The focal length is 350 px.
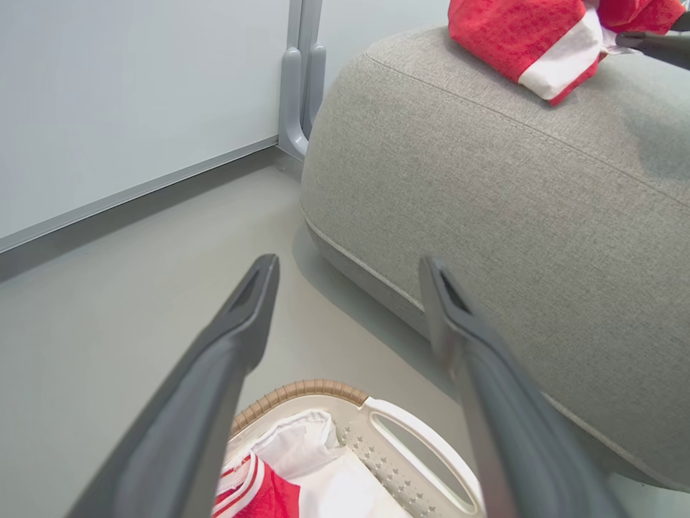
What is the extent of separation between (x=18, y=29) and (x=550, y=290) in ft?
1.795

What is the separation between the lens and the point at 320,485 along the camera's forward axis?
306 mm

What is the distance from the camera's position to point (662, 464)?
0.306m

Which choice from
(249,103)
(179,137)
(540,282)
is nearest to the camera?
(540,282)

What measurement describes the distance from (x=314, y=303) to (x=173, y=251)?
233mm

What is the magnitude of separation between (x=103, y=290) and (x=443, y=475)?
462 mm

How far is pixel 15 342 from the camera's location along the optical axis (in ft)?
1.280

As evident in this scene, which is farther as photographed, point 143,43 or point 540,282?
point 143,43

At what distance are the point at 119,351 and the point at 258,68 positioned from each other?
1.528 ft

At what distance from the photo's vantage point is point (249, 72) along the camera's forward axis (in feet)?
1.784

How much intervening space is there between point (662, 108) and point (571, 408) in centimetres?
28.7

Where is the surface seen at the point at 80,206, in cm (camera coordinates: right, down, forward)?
(-35.5, -7.0, 45.2)

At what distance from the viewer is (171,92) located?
461mm

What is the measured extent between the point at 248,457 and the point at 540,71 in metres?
0.386

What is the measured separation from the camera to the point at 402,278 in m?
0.395

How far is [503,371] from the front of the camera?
2.73 inches

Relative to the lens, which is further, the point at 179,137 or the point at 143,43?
the point at 179,137

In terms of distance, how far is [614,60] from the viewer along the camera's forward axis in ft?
1.137

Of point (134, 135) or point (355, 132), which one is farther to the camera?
point (134, 135)

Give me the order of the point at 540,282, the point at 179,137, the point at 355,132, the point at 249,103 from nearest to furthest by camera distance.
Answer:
the point at 540,282 → the point at 355,132 → the point at 179,137 → the point at 249,103

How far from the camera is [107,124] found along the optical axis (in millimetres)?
420

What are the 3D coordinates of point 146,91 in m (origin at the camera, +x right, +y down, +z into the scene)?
(-0.259, -0.219, 0.436)

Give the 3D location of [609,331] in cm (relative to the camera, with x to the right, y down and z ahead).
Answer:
(21.6, 5.9, 28.2)
